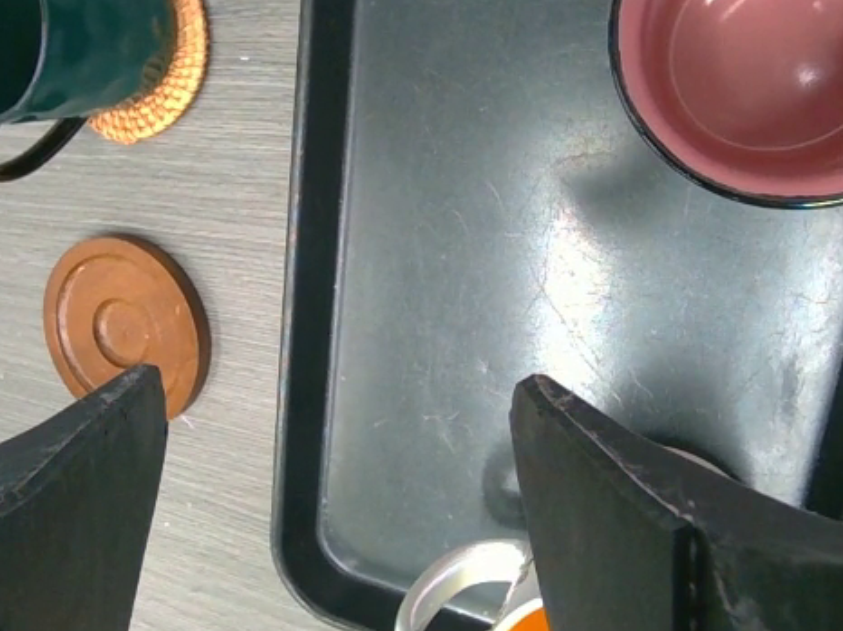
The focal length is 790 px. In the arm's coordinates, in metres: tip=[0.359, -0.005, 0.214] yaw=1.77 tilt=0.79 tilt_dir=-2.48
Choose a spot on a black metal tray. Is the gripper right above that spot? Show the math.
Black metal tray: pixel (507, 250)
Spot straight below the gripper: (539, 256)
Offset right in the image ~ -0.014 m
Offset up in the image ~ 0.002 m
Image right, in the arm's axes = (cos(yaw), sin(yaw)) = (cos(1.77), sin(1.77)) = (-0.198, 0.980)
Image up, in the arm's axes = (-sin(yaw), cos(yaw)) = (-0.980, -0.198)
Move = offset right * image right + offset up * image up = -0.014 * (-0.198, 0.980) + 0.002 * (-0.980, -0.198) = (0.001, -0.014) m
New position = tip + move = (0.359, -0.005) + (0.001, -0.014) = (0.360, -0.019) m
Length of the move = sqrt(0.001**2 + (-0.014)**2) = 0.014 m
Lined up (within 0.02 m)? 0.014 < 0.02, so yes
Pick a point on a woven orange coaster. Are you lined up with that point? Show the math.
Woven orange coaster: pixel (145, 114)
Spot straight below the gripper: (539, 256)
Offset right in the image ~ -0.198 m
Offset up in the image ~ 0.062 m
Image right, in the arm's axes = (cos(yaw), sin(yaw)) = (cos(1.77), sin(1.77)) = (-0.198, 0.980)
Image up, in the arm's axes = (-sin(yaw), cos(yaw)) = (-0.980, -0.198)
Move = offset right * image right + offset up * image up = -0.198 * (-0.198, 0.980) + 0.062 * (-0.980, -0.198) = (-0.022, -0.206) m
New position = tip + move = (0.359, -0.005) + (-0.022, -0.206) = (0.337, -0.211) m
Length of the move = sqrt((-0.022)**2 + (-0.206)**2) = 0.207 m
Lined up (within 0.02 m)? 0.207 >= 0.02, so no
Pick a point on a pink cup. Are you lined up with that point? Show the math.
Pink cup: pixel (833, 0)
Spot straight below the gripper: (539, 256)
Offset right in the image ~ 0.098 m
Offset up in the image ~ 0.095 m
Image right, in the arm's axes = (cos(yaw), sin(yaw)) = (cos(1.77), sin(1.77)) = (-0.198, 0.980)
Image up, in the arm's axes = (-sin(yaw), cos(yaw)) = (-0.980, -0.198)
Move = offset right * image right + offset up * image up = 0.098 * (-0.198, 0.980) + 0.095 * (-0.980, -0.198) = (-0.113, 0.077) m
New position = tip + move = (0.359, -0.005) + (-0.113, 0.077) = (0.246, 0.072) m
Length of the move = sqrt((-0.113)**2 + 0.077**2) = 0.137 m
Lined up (within 0.02 m)? 0.137 >= 0.02, so no
